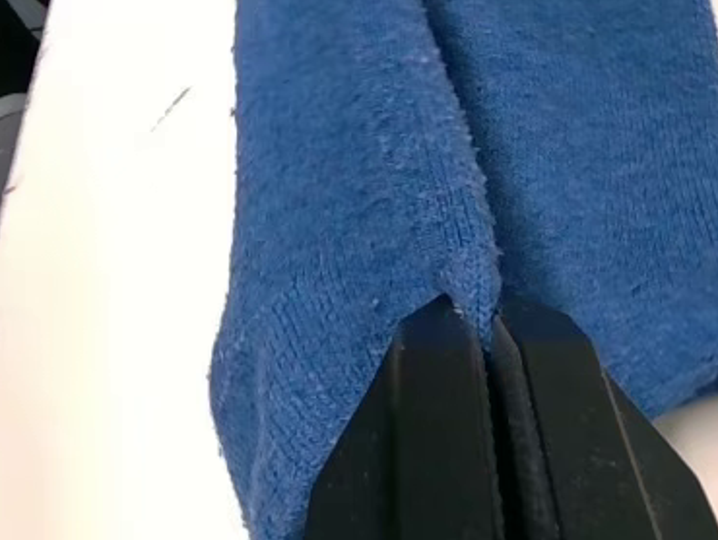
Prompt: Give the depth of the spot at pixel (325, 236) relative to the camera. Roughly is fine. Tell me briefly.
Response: Somewhere near 112mm.

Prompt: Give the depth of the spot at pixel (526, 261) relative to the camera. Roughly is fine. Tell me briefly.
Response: Somewhere near 121mm.

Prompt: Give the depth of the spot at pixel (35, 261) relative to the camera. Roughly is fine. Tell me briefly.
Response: Somewhere near 178mm.

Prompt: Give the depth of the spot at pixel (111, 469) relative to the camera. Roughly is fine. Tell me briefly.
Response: Somewhere near 156mm.

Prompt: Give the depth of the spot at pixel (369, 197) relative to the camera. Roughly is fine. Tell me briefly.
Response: Somewhere near 110mm.

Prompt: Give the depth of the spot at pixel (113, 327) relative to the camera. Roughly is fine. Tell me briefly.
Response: Somewhere near 167mm.

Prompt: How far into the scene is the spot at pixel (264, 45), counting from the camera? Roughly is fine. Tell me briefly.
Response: Looks like 136mm.

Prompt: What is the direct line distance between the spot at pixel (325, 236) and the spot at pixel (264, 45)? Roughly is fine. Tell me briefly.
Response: 44mm or so.

